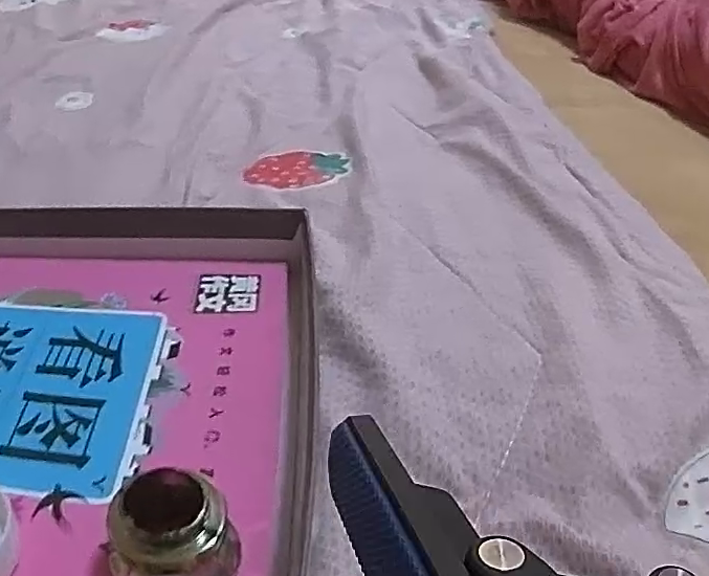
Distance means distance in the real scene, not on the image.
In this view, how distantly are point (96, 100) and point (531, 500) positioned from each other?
0.481 metres

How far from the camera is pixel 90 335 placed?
0.286 m

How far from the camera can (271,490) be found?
0.744 feet

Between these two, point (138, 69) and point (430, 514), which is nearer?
point (430, 514)

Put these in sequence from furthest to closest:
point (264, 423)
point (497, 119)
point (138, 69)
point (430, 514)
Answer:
point (138, 69) → point (497, 119) → point (264, 423) → point (430, 514)

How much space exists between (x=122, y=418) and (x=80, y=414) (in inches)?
0.71

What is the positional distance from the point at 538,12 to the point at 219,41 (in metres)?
0.471

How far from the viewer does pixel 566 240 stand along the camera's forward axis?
1.284 ft

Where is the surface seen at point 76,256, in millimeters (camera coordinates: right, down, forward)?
(-154, -17, 336)

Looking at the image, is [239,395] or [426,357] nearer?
[239,395]

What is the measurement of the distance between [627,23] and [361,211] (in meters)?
0.502

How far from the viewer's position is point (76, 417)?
0.801 ft

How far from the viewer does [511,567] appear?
81 mm

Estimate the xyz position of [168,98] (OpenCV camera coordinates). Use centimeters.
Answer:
(-15.7, -16.5, 53.0)

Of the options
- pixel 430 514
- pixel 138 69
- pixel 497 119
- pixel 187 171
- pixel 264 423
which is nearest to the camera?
pixel 430 514

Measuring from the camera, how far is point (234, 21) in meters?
0.724

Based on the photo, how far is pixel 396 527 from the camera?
0.091 metres

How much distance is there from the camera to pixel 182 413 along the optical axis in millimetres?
254

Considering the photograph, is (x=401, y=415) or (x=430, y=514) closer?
(x=430, y=514)

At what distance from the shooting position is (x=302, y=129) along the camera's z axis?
50.4cm

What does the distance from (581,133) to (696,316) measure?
28.2 centimetres

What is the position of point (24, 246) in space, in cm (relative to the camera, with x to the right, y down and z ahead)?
(-18.5, -2.3, 33.1)

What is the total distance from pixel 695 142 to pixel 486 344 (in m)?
0.437
